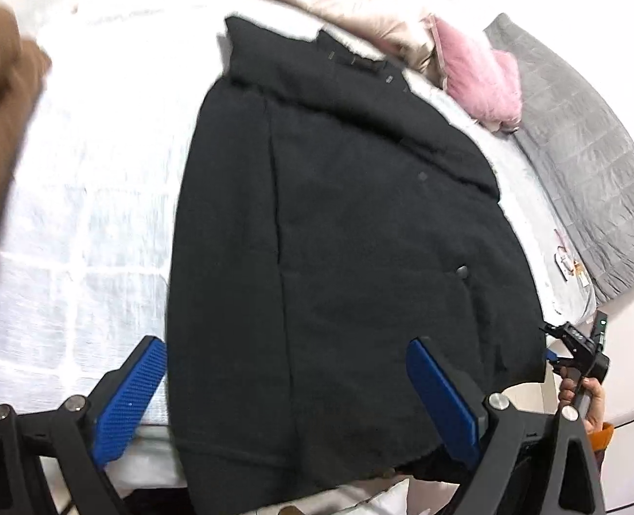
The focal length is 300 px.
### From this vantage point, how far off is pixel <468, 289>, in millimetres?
Close to 321 mm.

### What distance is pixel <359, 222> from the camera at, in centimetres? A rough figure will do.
28 cm, roughly.

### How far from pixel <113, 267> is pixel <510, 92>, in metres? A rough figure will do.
Around 1.43 m.

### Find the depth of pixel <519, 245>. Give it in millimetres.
Close to 513 mm.

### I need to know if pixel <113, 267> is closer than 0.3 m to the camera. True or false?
true

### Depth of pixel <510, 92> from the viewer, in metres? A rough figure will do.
0.94 m or so.

